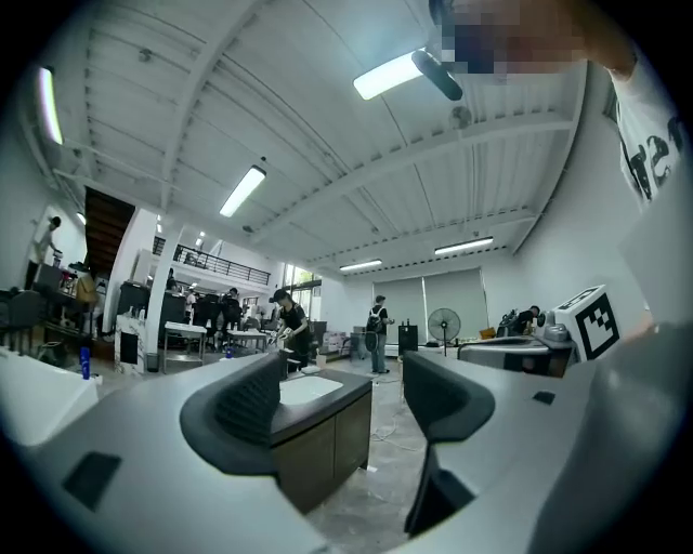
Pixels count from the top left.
Question: Tell me whether the surface at (312, 228) is closer to the camera than the cabinet at (328, 423).
[a] Yes
[b] No
Answer: [b] No

Question: Tell me whether the surface at (403, 203) is closer to the camera than the surface at (484, 247).
[a] Yes
[b] No
Answer: [a] Yes

Question: Tell me whether the surface at (348, 340) is closer to the camera than the surface at (457, 241).
[a] No
[b] Yes
Answer: [a] No

Question: What's the distance to the surface at (496, 260) from the camera position?
[a] 3.8 m
[b] 1.2 m
[c] 2.1 m
[d] 6.8 m
Answer: [a] 3.8 m

Question: In this photo, does the surface at (290, 246) lie less than 6 m from the point the shot was taken from?
[a] Yes
[b] No
Answer: [a] Yes

Question: I'd like to know the distance between the surface at (457, 241) and the cabinet at (328, 423).
[a] 4.4 m
[b] 2.2 m
Answer: [a] 4.4 m

